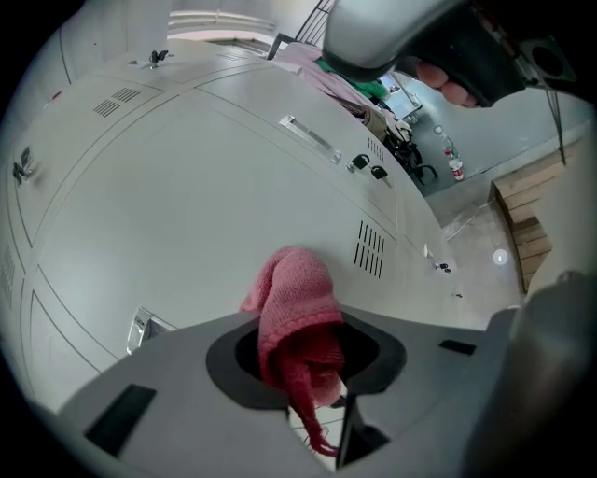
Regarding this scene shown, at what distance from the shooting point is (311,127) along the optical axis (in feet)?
0.637

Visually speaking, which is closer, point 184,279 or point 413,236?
point 184,279

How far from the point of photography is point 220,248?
0.100m

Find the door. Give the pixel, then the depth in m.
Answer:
[205,188], 0.104 m

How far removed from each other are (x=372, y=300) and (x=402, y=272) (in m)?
0.105

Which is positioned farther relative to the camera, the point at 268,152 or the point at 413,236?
the point at 413,236

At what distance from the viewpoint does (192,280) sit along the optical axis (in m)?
0.085

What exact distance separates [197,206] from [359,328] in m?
0.139

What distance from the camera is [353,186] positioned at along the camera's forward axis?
199mm

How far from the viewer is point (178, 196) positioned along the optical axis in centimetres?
9.2

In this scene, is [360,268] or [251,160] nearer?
[251,160]

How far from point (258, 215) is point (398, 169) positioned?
44.3cm

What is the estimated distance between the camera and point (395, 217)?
0.247 metres

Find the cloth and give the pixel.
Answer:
(291, 312)

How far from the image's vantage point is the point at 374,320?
0.224 ft

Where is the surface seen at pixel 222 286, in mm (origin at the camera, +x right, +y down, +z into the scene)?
(-58, 37, 94)

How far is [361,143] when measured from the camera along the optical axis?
26.7 centimetres

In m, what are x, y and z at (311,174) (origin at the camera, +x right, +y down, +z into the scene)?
(0.014, -0.077, 0.164)

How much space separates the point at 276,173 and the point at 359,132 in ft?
0.966
